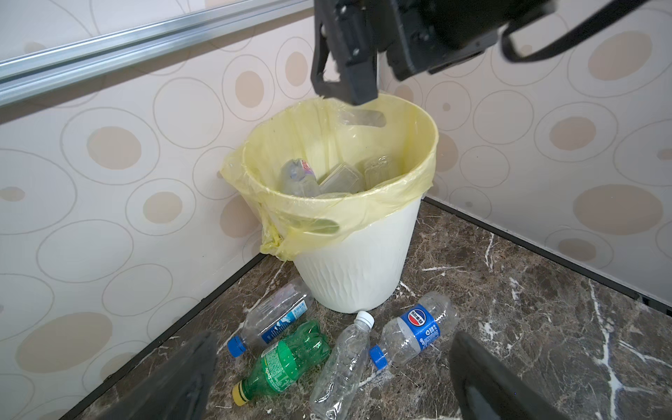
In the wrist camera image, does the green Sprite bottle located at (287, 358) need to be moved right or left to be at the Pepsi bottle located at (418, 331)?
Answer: Right.
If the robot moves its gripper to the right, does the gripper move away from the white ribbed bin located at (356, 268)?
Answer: No.
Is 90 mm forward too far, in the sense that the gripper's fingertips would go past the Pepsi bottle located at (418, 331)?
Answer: No.
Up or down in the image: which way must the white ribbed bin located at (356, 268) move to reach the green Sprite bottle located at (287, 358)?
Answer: Down.
